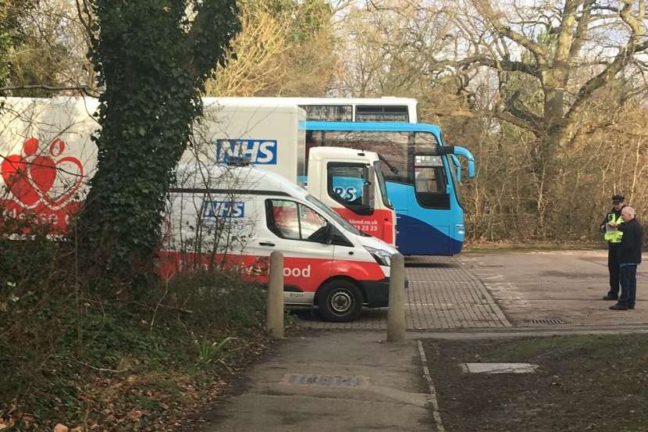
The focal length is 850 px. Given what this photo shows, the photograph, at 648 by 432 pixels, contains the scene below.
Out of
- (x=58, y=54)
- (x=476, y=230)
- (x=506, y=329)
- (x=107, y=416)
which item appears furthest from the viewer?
(x=476, y=230)

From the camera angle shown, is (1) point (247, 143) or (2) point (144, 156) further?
(1) point (247, 143)

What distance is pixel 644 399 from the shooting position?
6.67 metres

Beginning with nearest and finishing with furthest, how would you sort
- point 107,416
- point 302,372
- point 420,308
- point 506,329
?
point 107,416 → point 302,372 → point 506,329 → point 420,308

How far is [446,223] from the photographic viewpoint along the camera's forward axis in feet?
72.3

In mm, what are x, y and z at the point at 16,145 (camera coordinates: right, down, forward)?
(-5617, -1281, 15422)

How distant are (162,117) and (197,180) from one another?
1947 mm

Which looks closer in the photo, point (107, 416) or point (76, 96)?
point (107, 416)

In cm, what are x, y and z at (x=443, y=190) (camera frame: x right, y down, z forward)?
(311, -67, 2206)

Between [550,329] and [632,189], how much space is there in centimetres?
1867

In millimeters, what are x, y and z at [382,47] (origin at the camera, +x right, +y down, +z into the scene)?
(2322, -6643, 33312)

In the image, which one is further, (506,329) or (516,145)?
(516,145)

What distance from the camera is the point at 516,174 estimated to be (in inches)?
1175

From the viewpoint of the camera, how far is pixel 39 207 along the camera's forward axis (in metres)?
8.09

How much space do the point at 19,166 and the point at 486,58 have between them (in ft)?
81.6

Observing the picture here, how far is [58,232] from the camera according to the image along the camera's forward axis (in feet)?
26.3

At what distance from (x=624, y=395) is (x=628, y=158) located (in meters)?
24.4

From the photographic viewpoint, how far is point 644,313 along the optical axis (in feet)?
44.5

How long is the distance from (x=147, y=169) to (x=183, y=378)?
2.74 meters

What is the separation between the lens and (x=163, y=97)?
31.7 ft

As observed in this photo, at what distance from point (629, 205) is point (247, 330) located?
21227 millimetres

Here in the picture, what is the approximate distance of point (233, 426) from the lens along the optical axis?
6586mm

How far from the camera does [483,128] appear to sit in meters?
30.8
